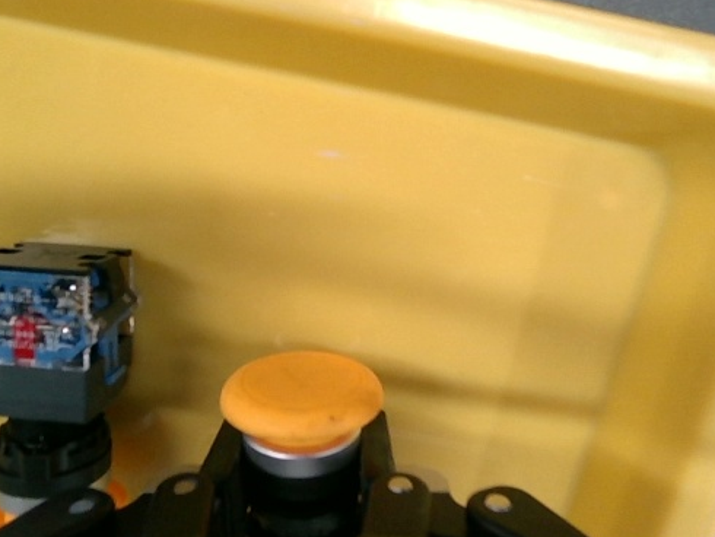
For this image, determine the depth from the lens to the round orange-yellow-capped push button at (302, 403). Roughly 12.8 cm from the viewpoint.
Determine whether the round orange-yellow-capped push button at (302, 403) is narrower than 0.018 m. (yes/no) no
